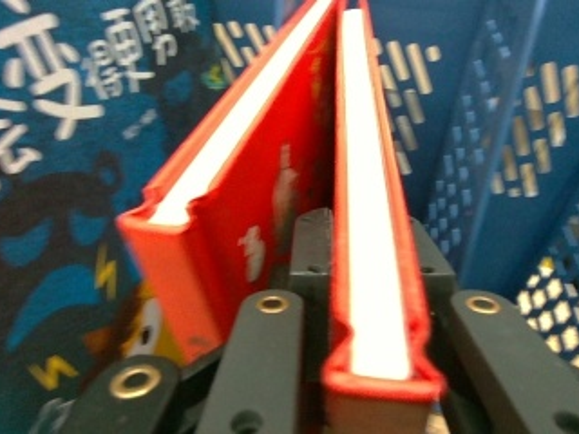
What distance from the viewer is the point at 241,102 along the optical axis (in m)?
0.090

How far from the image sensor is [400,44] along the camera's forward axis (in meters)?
0.209

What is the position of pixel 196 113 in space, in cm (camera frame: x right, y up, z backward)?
(-4.9, 5.5, -21.2)

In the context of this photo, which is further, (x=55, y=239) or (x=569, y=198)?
(x=569, y=198)

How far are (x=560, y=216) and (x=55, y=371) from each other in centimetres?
27.5

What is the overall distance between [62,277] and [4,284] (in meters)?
0.020

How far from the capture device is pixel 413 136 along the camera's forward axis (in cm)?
24.1

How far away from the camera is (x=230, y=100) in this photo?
0.092 m

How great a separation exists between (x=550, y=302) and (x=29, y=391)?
265mm

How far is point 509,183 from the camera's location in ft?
0.791

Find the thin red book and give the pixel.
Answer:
[375,181]

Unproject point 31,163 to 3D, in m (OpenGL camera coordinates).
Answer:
(-0.076, 0.016, -0.122)

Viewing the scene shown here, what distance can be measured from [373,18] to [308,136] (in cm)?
11.4

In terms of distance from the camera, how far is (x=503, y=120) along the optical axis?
0.419ft

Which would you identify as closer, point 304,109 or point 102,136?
point 304,109

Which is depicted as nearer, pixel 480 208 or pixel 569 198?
pixel 480 208

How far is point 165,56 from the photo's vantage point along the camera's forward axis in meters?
0.182

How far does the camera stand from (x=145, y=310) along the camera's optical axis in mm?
180
